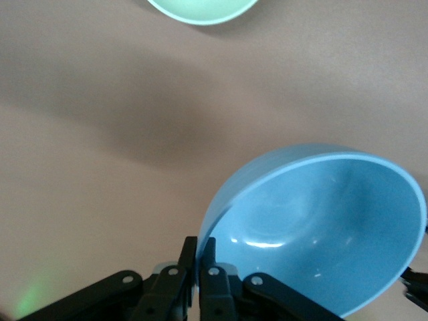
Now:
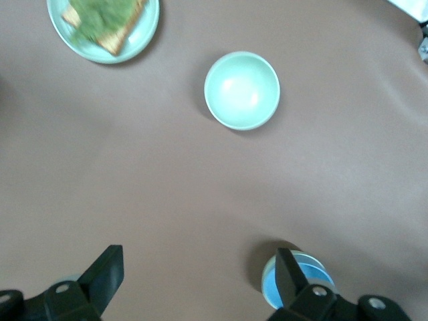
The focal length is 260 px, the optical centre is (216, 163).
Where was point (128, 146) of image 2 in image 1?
[23, 90]
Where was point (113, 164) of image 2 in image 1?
[12, 125]
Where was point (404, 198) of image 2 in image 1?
out of view
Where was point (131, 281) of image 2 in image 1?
[107, 266]
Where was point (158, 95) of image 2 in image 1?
out of view
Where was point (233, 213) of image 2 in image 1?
[224, 169]
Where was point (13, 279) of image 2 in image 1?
out of view
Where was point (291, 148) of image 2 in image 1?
[313, 48]
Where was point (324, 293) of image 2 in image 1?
on the gripper
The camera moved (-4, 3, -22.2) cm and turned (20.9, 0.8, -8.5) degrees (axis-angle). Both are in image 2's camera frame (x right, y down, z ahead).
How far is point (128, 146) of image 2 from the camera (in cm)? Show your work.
Match in image 1: (23, 90)
Lens distortion: small
With the camera's turn undone = (23, 90) rotated by (-20.9, -0.8, 8.5) degrees = (33, 159)
Parallax in x = 33 − 128 = -95 px
Pixels from centre = 33 − 216 = -183 px
Depth = (focal length × move right − pixels from centre × move ahead) ÷ parallax = (260 × (-4) − (-183) × (-22.2)) ÷ (-95) = (-1040 − 4062.6) ÷ (-95) = -5102.6 ÷ (-95) = 53.7 cm
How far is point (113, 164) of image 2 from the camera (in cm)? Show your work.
Match in image 1: (12, 125)
Lens distortion: small
With the camera's turn undone = (12, 125) rotated by (-20.9, -0.8, 8.5) degrees = (8, 190)
Parallax in x = 8 − 113 = -105 px
Pixels from centre = 8 − 216 = -208 px
Depth = (focal length × move right − pixels from centre × move ahead) ÷ parallax = (260 × (-4) − (-208) × (-22.2)) ÷ (-105) = (-1040 − 4617.6) ÷ (-105) = -5657.6 ÷ (-105) = 53.9 cm
